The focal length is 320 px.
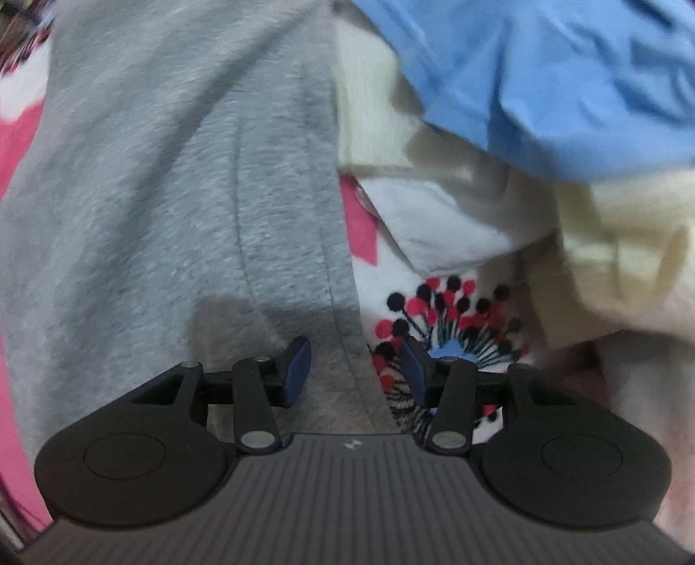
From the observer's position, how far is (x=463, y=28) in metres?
0.114

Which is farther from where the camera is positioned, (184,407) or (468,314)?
(468,314)

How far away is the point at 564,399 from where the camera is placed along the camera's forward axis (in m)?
0.067

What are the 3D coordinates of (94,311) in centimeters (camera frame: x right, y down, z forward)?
(-13.7, 1.3, 13.0)

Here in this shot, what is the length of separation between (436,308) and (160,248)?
162 mm

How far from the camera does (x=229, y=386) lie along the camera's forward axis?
3.30 inches

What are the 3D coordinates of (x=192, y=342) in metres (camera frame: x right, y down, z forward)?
(-0.083, 0.029, 0.149)

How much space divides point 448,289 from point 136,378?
19.1 cm

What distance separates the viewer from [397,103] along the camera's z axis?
15.3 centimetres

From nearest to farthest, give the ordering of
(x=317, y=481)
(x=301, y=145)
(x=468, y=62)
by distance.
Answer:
(x=317, y=481) < (x=468, y=62) < (x=301, y=145)

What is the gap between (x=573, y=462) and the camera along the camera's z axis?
4.4 cm

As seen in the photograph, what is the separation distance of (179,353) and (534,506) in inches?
6.41

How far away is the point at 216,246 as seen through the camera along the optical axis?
0.502ft

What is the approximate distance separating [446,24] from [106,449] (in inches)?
7.92

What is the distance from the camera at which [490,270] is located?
20.9 cm

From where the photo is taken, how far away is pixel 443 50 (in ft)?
0.396

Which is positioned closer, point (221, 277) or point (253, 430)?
point (253, 430)
